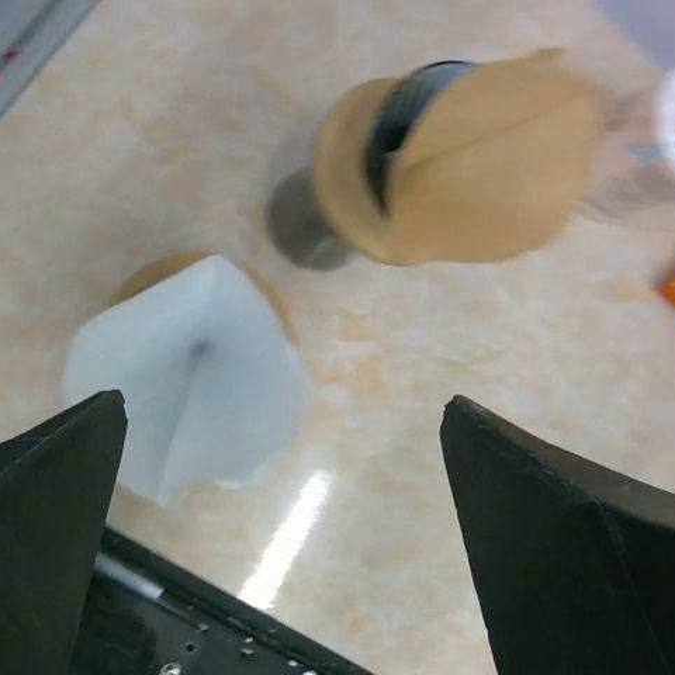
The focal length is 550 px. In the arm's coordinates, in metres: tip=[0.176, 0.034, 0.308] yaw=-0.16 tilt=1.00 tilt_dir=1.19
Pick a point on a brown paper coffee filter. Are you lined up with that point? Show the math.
Brown paper coffee filter: at (491, 168)
Spot straight below the gripper: (209, 401)
Error right in the picture ≈ 0.151 m
Error up in the picture ≈ 0.124 m
Picture right, in the arm's axes = (cos(yaw), sin(yaw)) = (cos(-0.16), sin(-0.16)) = (0.987, -0.159)
Picture up, in the arm's axes = (-sin(yaw), cos(yaw)) = (0.159, 0.987)
Move = error right × picture right + error up × picture up = 0.151 × (0.987, -0.159) + 0.124 × (0.159, 0.987) = (0.169, 0.098) m
Target = tip + move = (0.176, 0.034) + (0.169, 0.098) = (0.345, 0.132) m
Length of the move = √(0.169² + 0.098²) = 0.195 m
Lined up (within 0.02 m)? 0.195 ≥ 0.02, so no
